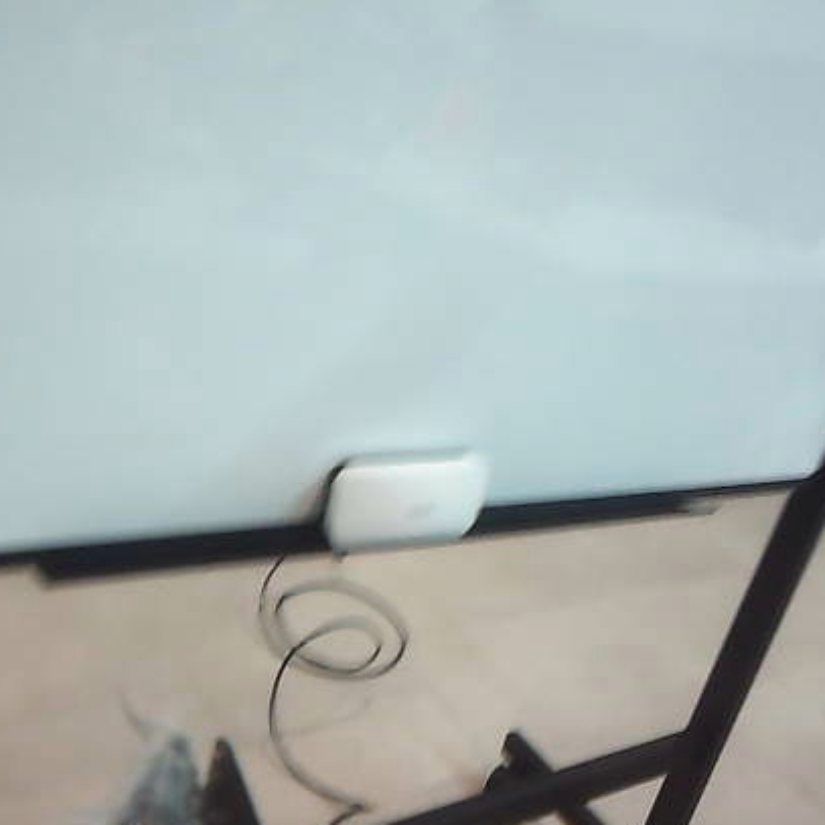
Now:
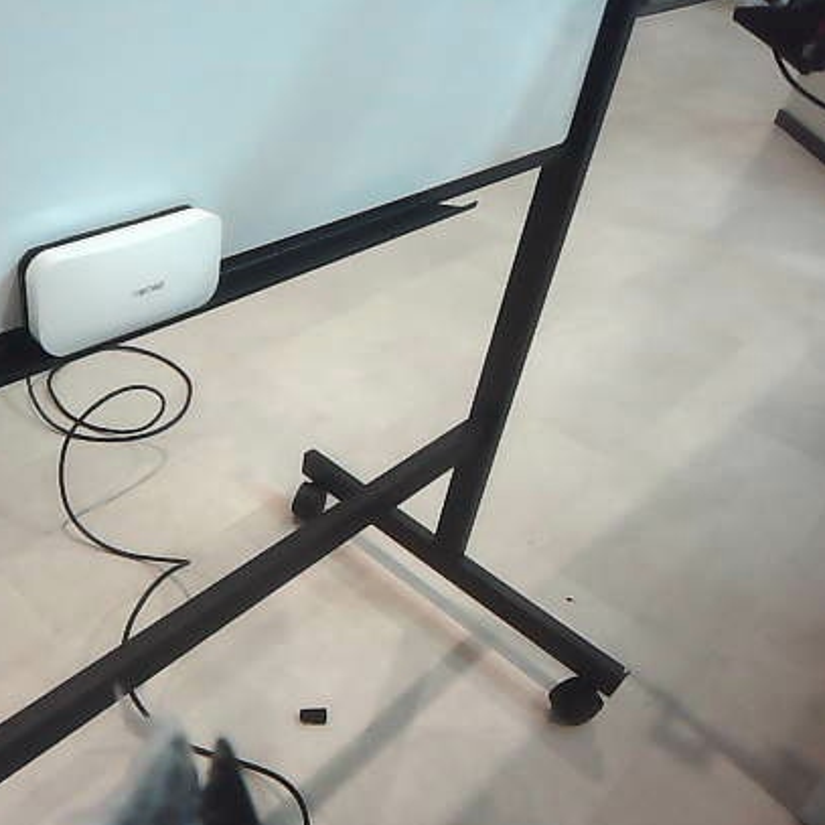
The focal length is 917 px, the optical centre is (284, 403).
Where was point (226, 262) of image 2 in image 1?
[483, 510]
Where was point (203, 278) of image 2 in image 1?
[462, 518]
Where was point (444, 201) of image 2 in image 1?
[688, 505]
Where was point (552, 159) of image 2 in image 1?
[798, 491]
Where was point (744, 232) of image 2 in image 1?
out of view
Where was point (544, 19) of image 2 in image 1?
[796, 367]
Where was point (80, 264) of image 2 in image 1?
[373, 482]
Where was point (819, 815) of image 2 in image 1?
out of view
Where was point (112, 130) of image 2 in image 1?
[419, 391]
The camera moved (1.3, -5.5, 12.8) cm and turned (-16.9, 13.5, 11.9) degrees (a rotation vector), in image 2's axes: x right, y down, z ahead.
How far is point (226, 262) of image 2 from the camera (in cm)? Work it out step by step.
Match in image 1: (483, 510)
Lens distortion: small
With the camera's turn undone = (483, 510) rotated by (16.9, -13.5, -11.9) degrees = (254, 218)
Parallax in y = 218 - 262 = -44 px
Pixels from centre = 218 - 403 = -185 px
Depth = (focal length * move down - pixels from centre * move ahead) / parallax = (917 * (-5.5) - (-185) * 12.8) / (-44) = (-5043.5 - (-2368)) / (-44) = -2675.5 / (-44) = 60.8 cm
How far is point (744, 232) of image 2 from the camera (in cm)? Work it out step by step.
Match in image 1: out of view, so can't triangulate
Depth by eye ≈ 246.0 cm
